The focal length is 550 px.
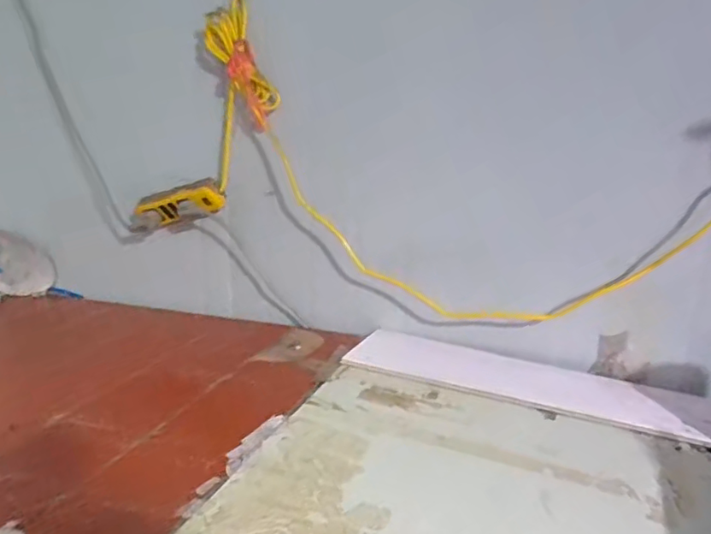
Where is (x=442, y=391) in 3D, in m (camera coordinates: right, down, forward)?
(0.137, 0.194, 0.852)

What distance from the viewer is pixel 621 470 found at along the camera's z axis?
26.44 inches

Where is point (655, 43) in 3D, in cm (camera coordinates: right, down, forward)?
(45.8, -34.1, 78.7)

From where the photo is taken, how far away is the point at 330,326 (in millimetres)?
1097

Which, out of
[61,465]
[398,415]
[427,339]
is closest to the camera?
[61,465]

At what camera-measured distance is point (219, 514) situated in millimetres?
617

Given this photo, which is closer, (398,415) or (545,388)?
(398,415)

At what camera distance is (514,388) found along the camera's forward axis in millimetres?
987

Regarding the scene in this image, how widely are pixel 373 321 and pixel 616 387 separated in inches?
17.71

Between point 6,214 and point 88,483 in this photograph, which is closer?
point 88,483

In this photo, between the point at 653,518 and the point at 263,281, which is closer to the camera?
the point at 653,518

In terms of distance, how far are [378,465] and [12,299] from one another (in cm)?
102.5

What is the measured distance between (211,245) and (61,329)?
0.370 meters

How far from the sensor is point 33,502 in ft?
2.090

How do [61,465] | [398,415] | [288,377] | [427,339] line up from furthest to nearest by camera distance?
[427,339] → [288,377] → [398,415] → [61,465]

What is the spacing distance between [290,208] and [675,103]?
0.691 metres

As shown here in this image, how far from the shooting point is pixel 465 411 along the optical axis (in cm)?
79.9

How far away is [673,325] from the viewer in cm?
83.8

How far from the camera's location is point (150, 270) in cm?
123.5

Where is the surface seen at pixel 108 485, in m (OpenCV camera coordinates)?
(-0.277, 0.248, 0.658)

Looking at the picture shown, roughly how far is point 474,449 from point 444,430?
2.02 inches

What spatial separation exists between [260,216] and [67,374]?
46.2 cm

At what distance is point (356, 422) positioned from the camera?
0.773m
